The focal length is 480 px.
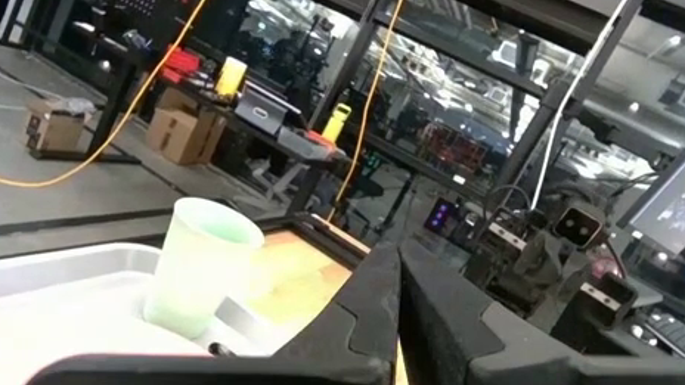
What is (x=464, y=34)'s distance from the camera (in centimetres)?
320.9

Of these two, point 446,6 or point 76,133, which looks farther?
point 446,6

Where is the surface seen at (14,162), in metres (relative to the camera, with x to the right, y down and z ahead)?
(-1.541, -0.140, 2.239)

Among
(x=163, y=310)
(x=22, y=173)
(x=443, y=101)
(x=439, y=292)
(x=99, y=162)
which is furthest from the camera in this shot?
(x=443, y=101)

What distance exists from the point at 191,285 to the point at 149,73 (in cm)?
198.4

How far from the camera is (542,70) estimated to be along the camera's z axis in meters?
3.108

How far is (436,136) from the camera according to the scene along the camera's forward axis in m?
3.377

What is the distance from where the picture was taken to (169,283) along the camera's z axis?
407mm

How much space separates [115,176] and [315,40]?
1.676 m

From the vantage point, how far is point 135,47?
2.090 m

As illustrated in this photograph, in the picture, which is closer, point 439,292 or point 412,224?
point 439,292

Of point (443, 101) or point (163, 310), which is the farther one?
point (443, 101)

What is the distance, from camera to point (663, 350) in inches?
39.86

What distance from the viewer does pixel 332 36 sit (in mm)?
3440

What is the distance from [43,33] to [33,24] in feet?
0.273

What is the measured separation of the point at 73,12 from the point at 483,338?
162.06 inches

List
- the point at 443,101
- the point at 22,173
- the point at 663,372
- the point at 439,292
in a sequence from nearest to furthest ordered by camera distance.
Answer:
the point at 663,372 < the point at 439,292 < the point at 22,173 < the point at 443,101

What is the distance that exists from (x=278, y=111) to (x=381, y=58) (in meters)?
1.418

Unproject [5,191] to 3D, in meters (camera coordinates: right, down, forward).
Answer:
(-1.408, -0.007, 1.994)

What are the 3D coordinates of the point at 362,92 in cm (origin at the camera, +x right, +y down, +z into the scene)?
(13.8, -68.9, 326.3)

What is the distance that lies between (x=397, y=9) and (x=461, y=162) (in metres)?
1.138

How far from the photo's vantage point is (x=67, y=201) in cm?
216.7

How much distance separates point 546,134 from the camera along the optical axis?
1.311 m
